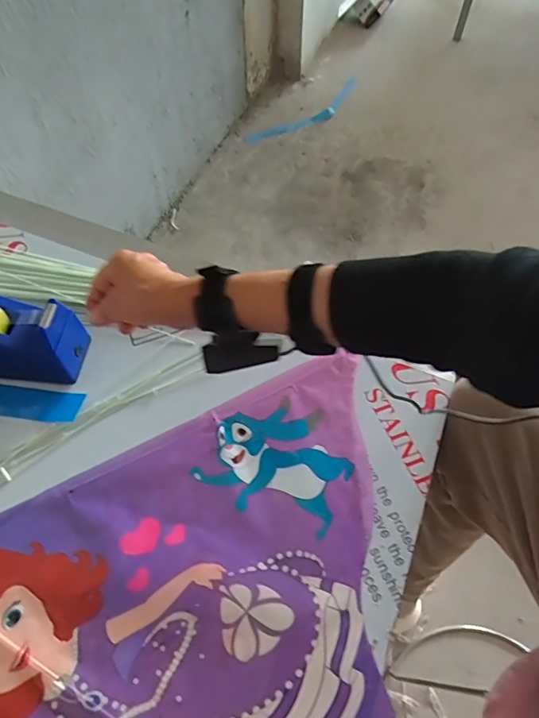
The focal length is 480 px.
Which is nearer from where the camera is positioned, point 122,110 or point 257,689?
point 257,689

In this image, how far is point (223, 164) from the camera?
4.945 ft

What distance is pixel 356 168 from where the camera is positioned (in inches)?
60.71

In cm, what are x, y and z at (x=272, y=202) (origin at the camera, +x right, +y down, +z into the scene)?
(0.8, -46.0, 141.8)

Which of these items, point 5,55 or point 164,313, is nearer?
point 164,313

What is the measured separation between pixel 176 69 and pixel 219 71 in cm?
23.6

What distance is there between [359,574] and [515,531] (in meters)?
0.169

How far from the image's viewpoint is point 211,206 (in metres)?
1.424

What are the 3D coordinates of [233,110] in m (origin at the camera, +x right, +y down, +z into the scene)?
(-0.114, -0.787, 1.530)

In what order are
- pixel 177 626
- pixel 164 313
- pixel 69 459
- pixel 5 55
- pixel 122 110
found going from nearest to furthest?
pixel 164 313
pixel 177 626
pixel 69 459
pixel 5 55
pixel 122 110

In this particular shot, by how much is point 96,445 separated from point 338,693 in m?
0.344

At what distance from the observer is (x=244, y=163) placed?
1.515 metres

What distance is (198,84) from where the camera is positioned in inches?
51.86

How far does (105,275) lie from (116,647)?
1.129 feet

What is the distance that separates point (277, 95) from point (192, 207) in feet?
1.882

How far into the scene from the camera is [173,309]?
40.5cm

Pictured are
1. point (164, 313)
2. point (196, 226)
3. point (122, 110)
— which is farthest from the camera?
point (196, 226)

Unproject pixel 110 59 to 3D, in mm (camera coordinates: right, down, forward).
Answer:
(-324, -612, 990)

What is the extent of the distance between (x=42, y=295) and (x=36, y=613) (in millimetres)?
374

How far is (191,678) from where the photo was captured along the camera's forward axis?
0.434 m

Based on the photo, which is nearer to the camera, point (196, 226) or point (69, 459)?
point (69, 459)

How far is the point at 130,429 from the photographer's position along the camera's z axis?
56.1 centimetres

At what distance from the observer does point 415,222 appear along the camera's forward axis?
138.7 centimetres
